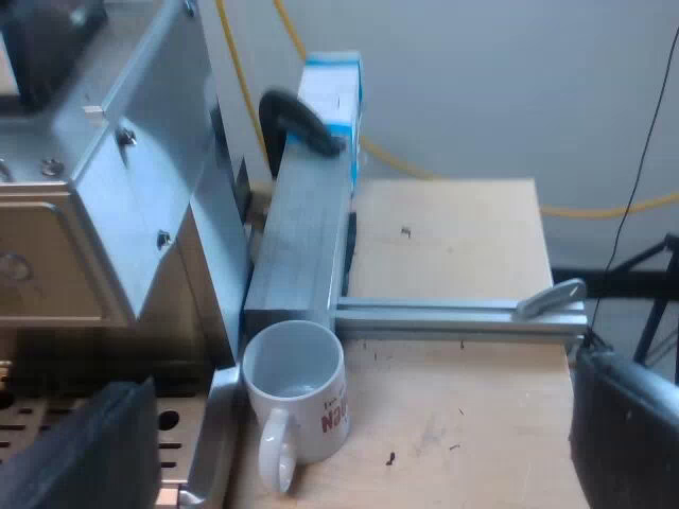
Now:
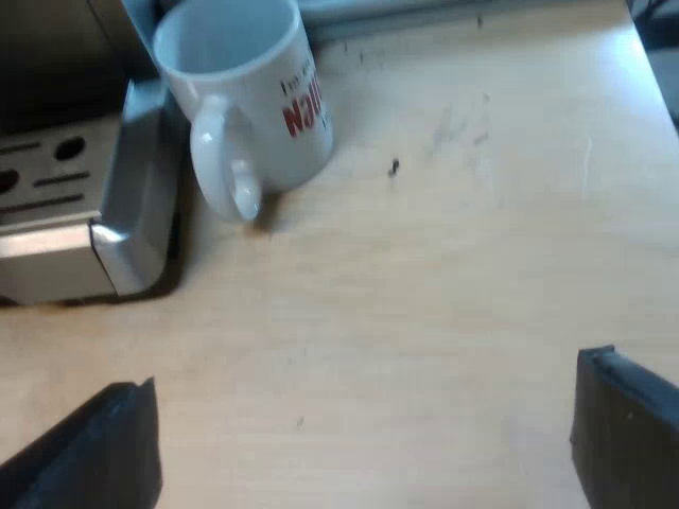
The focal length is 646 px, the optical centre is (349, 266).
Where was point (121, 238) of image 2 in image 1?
[198, 501]
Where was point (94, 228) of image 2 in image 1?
[181, 492]
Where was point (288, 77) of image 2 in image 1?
[329, 399]
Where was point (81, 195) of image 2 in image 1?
[174, 463]
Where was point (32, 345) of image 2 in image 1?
out of view
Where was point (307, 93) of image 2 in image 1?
[339, 405]
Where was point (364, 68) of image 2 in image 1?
[377, 367]
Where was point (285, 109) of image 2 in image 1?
[323, 417]
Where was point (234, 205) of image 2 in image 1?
[279, 485]
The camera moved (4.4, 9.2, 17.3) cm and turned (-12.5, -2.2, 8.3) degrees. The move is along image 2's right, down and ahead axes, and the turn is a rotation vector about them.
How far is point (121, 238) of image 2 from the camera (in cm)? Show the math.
Same point in image 1: (198, 501)
Lens distortion: small
With the camera's turn undone = (198, 501) rotated by (12.5, 2.2, -8.3) degrees = (255, 366)
Parallax in x = 255 - 121 = 134 px
Pixels from centre = 255 - 349 = -94 px
Depth = (focal length * move right - pixels from centre * move ahead) / parallax = (646 * 4.4 - (-94) * 17.3) / 134 = (2842.4 - (-1626.2)) / 134 = 4468.6 / 134 = 33.3 cm
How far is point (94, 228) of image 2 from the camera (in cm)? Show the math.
Same point in image 1: (181, 492)
Lens distortion: small
With the camera's turn undone = (181, 492) rotated by (12.5, 2.2, -8.3) degrees = (238, 361)
Parallax in x = 238 - 94 = 144 px
Pixels from centre = 238 - 349 = -111 px
Depth = (focal length * move right - pixels from centre * move ahead) / parallax = (646 * 4.4 - (-111) * 17.3) / 144 = (2842.4 - (-1920.3)) / 144 = 4762.7 / 144 = 33.1 cm
